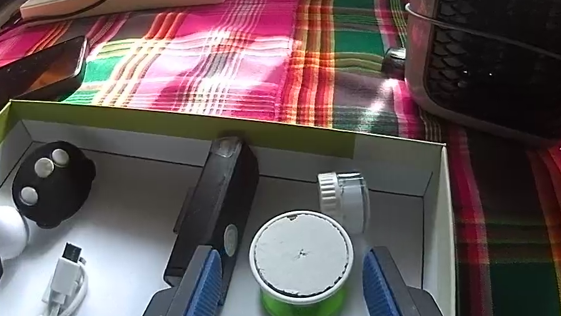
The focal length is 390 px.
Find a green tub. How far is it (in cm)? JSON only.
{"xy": [301, 272], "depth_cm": 11.9}
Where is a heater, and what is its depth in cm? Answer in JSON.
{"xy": [520, 19], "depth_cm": 14.2}
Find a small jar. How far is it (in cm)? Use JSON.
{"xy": [345, 194], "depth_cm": 14.4}
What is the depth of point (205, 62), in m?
0.26
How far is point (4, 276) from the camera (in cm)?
14.8
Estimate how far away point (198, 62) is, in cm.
25.9
